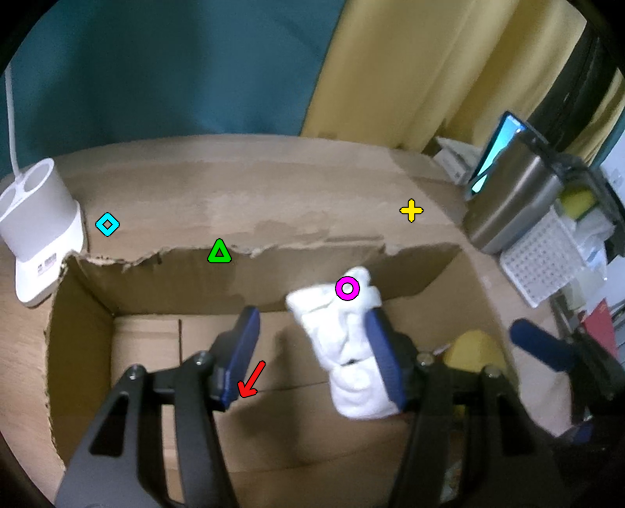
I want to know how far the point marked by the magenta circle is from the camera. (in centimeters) 12.8 centimeters
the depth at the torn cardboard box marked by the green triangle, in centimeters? 10.0 centimeters
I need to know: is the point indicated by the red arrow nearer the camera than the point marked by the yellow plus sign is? Yes
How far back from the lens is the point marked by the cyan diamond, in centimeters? 16.1 centimeters
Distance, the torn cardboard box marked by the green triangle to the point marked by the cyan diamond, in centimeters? 16.3 centimeters
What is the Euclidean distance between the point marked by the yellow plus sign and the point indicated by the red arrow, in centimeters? 25.7 centimeters
